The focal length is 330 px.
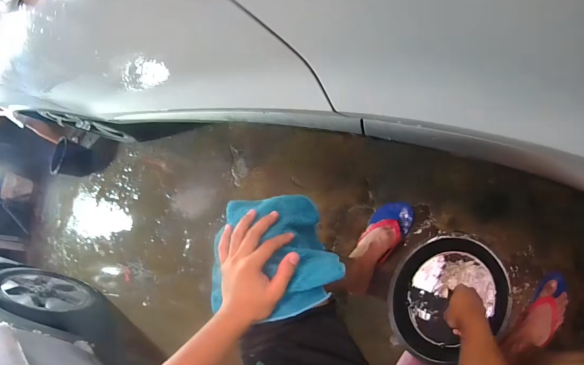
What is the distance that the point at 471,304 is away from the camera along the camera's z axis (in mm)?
483

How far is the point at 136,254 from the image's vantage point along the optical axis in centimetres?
137.7

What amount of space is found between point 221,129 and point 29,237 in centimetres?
210.7

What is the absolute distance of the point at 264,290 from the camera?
1.441ft

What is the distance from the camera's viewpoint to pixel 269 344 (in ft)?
1.484

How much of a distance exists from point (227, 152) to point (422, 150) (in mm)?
721

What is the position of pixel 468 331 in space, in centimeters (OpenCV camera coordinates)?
(29.0, 21.6, 43.0)

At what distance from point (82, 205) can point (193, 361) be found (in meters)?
1.769

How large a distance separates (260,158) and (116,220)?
882 mm

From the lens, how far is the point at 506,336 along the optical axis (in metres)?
0.623

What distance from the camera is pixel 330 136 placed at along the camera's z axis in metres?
1.082

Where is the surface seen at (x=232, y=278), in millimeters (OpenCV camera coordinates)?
(-84, 135, 448)

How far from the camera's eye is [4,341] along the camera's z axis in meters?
0.539

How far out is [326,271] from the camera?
47.0 cm

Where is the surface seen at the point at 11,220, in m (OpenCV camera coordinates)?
(-2.336, 0.208, 2.021)

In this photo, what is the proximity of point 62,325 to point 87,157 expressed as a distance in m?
1.184

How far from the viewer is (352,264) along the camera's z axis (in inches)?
31.59
